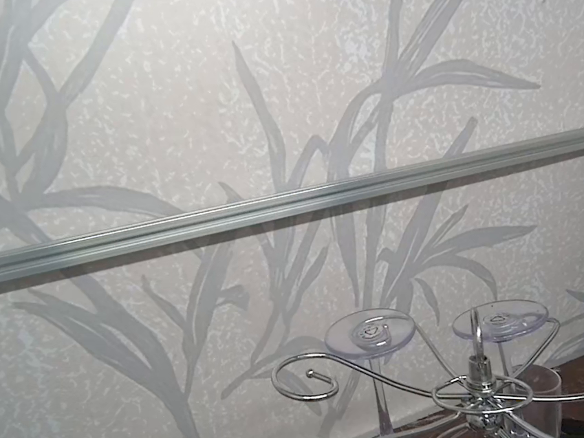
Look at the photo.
> Guess how far pixel <221, 128> is from the lens. Answer in centimeters.
Its depth is about 64.4 centimetres.
> From where this photo was taken, how far away is pixel <185, 34> in centimeters?
Depth: 61.5 centimetres.
> How far away from the viewer does pixel <422, 168> sit in centimeters?
About 72.3 centimetres.
> please estimate depth for pixel <546, 51>
Answer in centimeters.
The camera is 79.1 centimetres from pixel <546, 51>.
> So how far is pixel <64, 377> from pixel <422, 168> in centimeters?
Approximately 58.9 centimetres.
